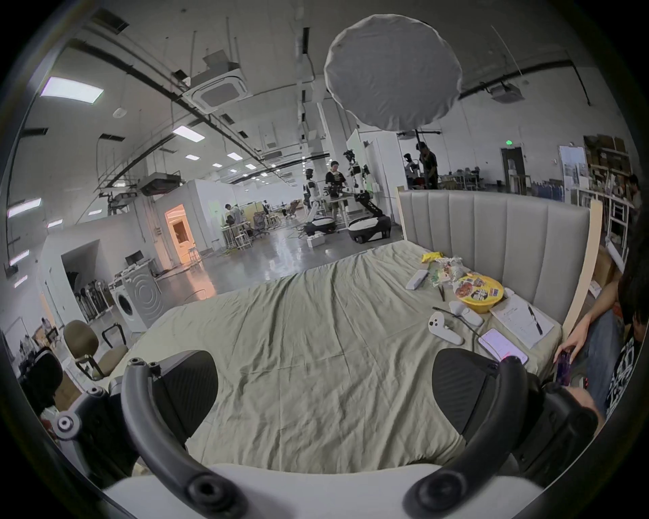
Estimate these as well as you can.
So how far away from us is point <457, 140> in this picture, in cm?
576.0 cm.

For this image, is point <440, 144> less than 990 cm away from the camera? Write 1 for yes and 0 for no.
1

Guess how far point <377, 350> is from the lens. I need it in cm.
51.1 cm.

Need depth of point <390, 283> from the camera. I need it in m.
0.828 m.

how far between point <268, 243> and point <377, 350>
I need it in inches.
200.4 in.

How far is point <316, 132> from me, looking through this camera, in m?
6.358 m.

